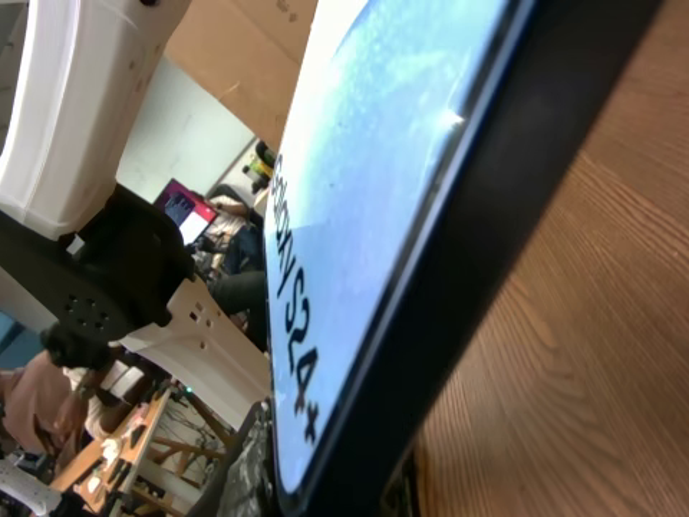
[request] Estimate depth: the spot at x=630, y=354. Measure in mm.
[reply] 443 mm.
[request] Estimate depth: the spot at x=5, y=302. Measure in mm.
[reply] 4495 mm.
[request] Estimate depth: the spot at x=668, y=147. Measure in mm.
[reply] 582 mm.
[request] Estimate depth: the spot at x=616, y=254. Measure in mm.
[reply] 529 mm.
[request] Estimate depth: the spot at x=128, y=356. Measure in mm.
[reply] 1811 mm.
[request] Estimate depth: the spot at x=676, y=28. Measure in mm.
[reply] 736 mm.
